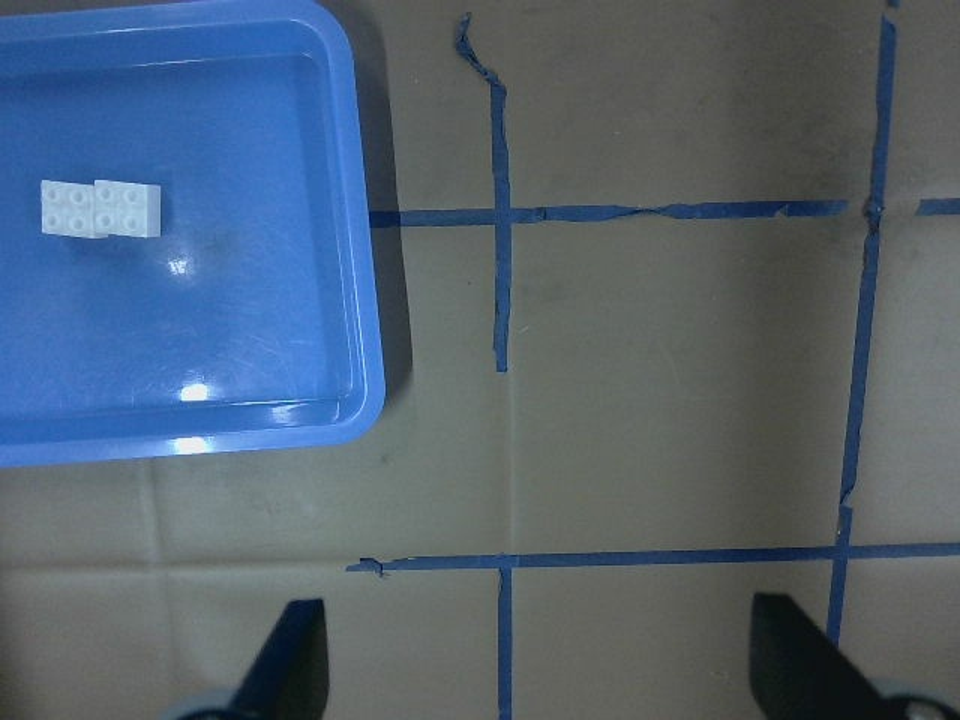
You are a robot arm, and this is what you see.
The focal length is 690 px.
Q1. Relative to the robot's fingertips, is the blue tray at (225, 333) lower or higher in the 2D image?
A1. The blue tray at (225, 333) is higher in the 2D image.

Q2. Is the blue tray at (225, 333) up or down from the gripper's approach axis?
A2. It's up.

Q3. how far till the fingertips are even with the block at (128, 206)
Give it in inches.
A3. I'd say 10.7 in.

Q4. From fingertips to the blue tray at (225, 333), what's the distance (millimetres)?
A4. Roughly 355 mm.

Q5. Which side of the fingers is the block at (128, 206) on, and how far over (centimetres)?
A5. I'd say 22.7 cm left.

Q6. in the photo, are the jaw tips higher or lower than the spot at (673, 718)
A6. In the photo, the jaw tips appear higher than the spot at (673, 718).

